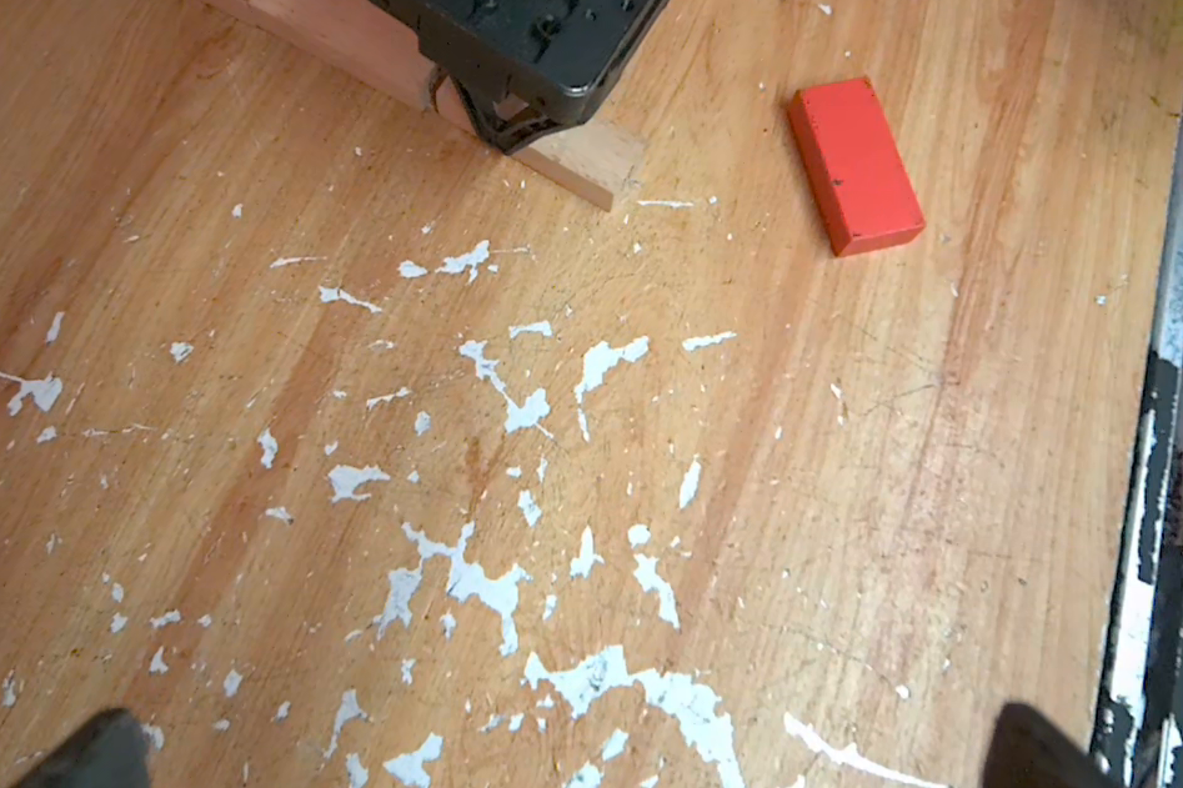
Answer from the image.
is the red block at (863, 191) thinner than 7 centimetres across
(yes/no) yes
Give the depth of the red block at (863, 191) relative to the camera. 30.5 centimetres
